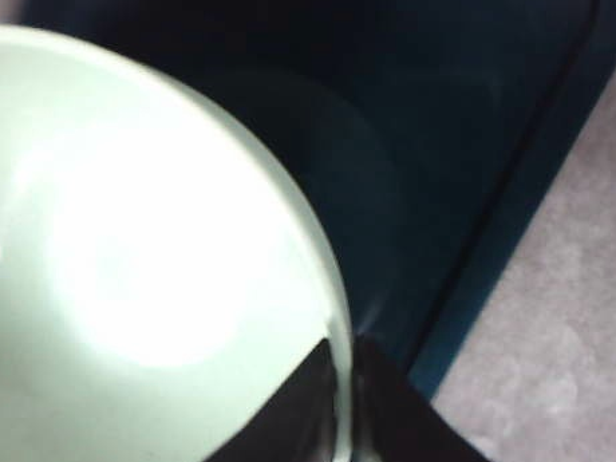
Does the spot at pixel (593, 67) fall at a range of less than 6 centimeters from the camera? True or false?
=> False.
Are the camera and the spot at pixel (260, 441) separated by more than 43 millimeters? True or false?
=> True.
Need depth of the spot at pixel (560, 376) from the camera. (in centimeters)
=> 17.1 centimeters.
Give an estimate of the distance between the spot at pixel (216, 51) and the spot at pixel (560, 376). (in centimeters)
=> 13.4 centimeters.
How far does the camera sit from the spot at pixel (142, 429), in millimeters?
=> 166 millimeters.
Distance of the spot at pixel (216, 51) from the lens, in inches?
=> 6.7 inches.
